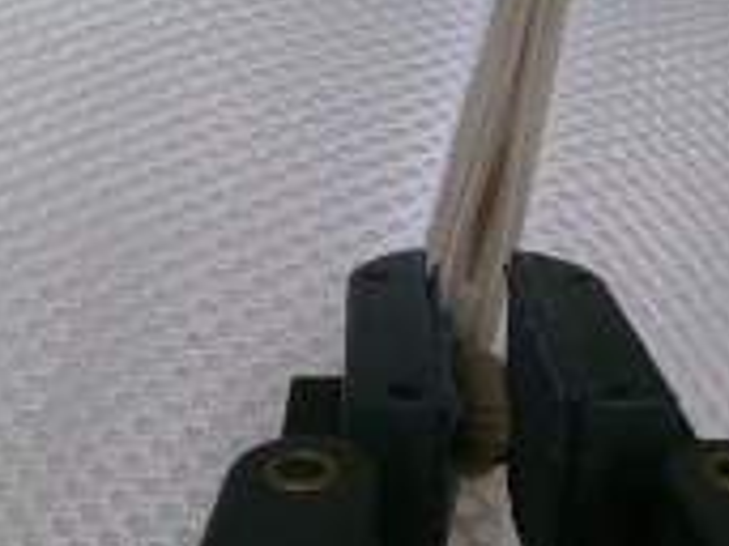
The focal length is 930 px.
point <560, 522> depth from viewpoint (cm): 8
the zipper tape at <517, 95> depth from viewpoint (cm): 17
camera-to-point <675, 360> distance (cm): 15
